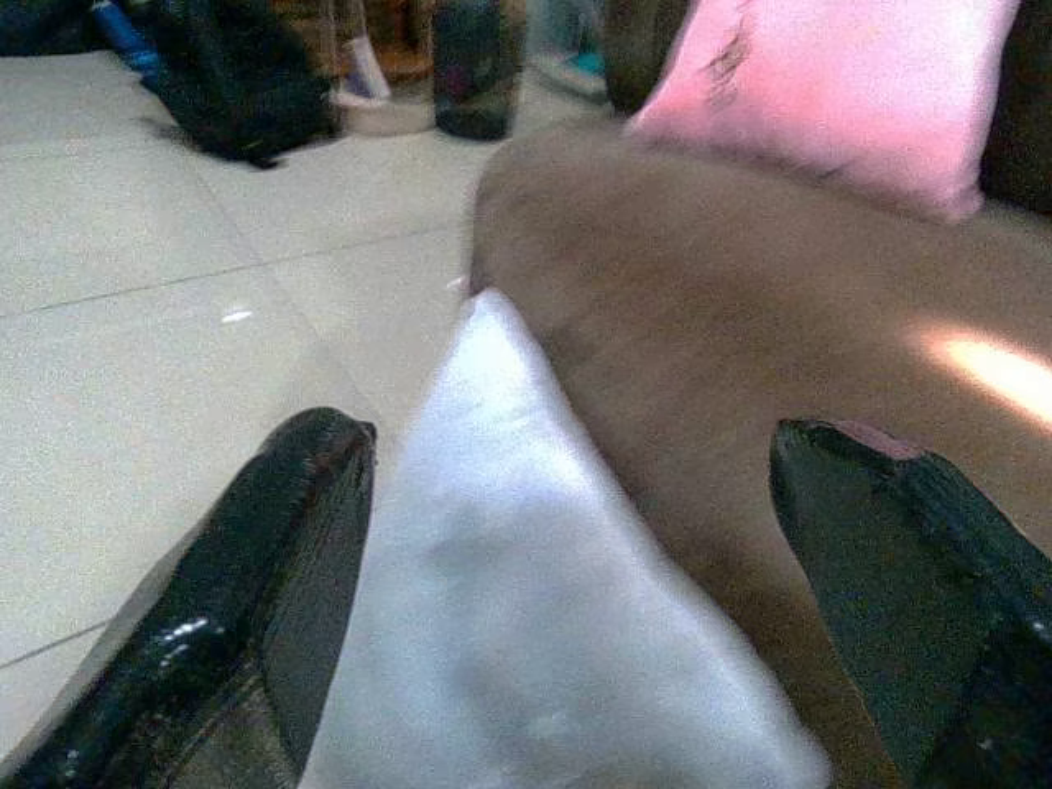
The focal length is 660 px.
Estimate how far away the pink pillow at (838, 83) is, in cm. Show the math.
True size ≈ 24.0 cm
Edge pixels: (674, 53), (991, 111)
Size in pixels = √((991 − 674)² + (111 − 53)²) = 322 px
Distance = focal length × true size / size in pixels = 660 × 24.0 / 322 = 49.2 cm
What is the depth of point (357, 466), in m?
0.09
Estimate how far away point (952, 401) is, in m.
0.32
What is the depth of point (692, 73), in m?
0.51
